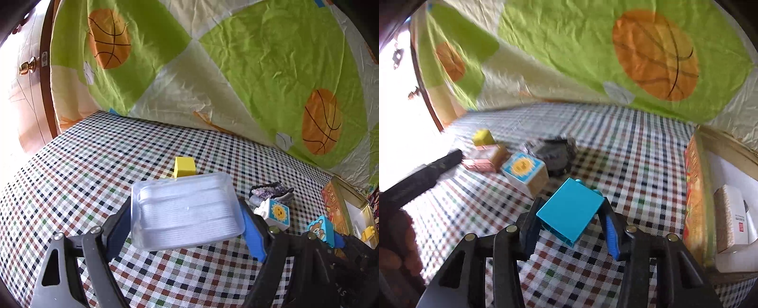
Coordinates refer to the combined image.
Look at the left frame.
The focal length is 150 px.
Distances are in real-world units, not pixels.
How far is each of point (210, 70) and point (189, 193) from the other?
0.807 feet

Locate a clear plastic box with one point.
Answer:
(184,211)

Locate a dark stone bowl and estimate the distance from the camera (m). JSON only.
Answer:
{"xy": [272, 193], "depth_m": 0.167}

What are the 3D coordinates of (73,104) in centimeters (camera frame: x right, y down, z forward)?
(-34.8, -18.0, 32.6)

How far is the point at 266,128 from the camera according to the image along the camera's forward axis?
287mm

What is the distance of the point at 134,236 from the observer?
0.09 meters

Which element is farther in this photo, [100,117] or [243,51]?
[100,117]

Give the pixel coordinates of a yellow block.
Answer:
(368, 232)

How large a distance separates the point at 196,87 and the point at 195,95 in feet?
0.05

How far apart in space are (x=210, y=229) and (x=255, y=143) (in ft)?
0.99

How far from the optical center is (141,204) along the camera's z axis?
0.10m

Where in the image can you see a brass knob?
(27, 67)

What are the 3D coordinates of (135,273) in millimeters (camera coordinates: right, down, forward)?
(-47, 106, 102)

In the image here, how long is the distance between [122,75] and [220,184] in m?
0.29

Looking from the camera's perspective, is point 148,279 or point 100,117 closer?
point 148,279

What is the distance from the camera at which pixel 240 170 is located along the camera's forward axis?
0.795 feet

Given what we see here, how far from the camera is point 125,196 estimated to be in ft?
0.55

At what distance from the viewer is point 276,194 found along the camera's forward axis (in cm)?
16.5

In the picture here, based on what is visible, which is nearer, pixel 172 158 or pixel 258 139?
pixel 172 158

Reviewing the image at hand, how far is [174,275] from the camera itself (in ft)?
0.35

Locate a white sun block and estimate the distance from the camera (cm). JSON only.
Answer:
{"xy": [276, 213], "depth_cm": 14.0}

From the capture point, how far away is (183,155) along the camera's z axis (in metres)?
0.25

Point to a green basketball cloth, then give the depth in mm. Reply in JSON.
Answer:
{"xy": [237, 70], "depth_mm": 215}
